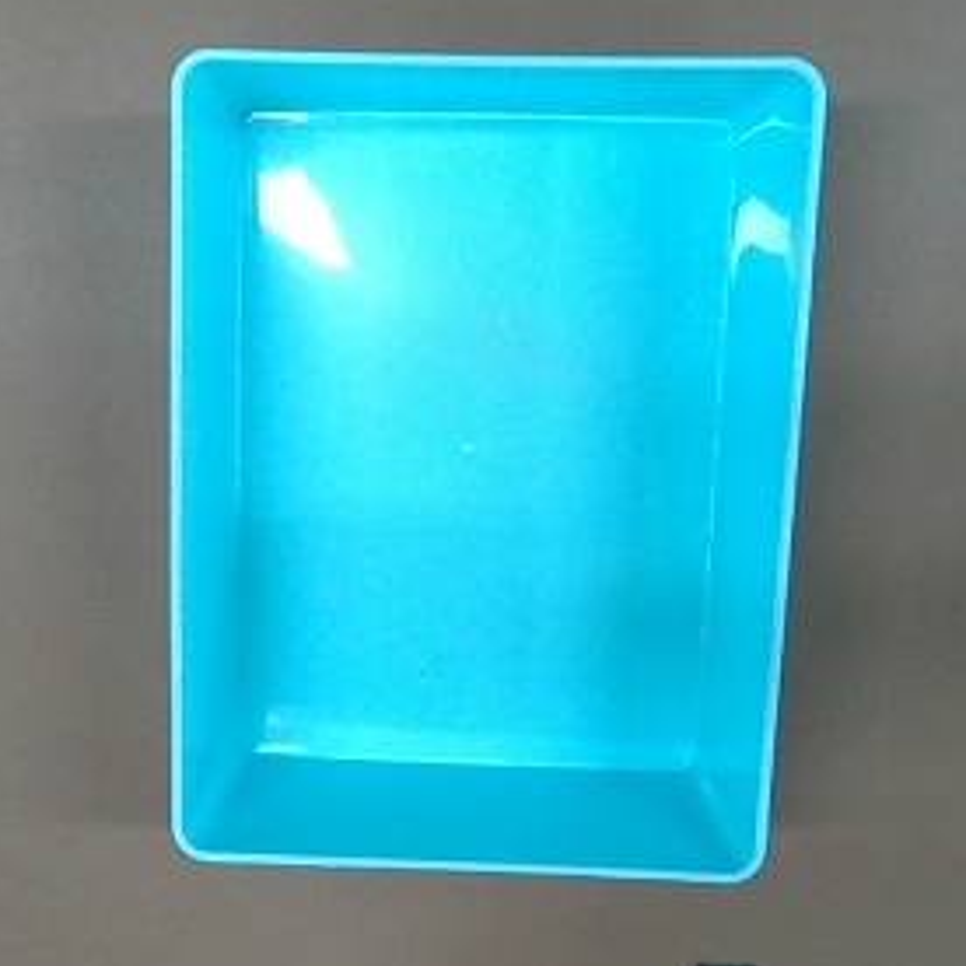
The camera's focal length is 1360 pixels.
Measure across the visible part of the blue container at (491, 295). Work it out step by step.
True size ~ 32.3 cm
Opposite edges: (484, 869), (499, 57)
Size in pixels = sqrt((499 - 484)**2 + (869 - 57)**2) = 812 px
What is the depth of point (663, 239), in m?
0.605
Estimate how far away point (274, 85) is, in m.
0.543
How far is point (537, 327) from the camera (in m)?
0.615
